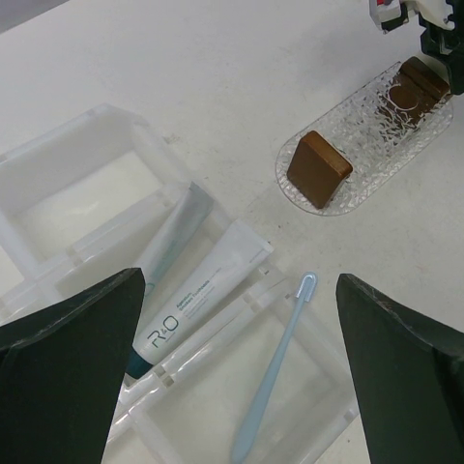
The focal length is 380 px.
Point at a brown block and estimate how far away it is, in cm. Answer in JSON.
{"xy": [318, 168], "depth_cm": 38.8}
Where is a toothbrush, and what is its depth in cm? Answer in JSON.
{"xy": [244, 444], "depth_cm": 33.7}
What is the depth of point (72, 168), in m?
0.40
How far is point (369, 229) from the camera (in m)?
0.44
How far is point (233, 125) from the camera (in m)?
0.47
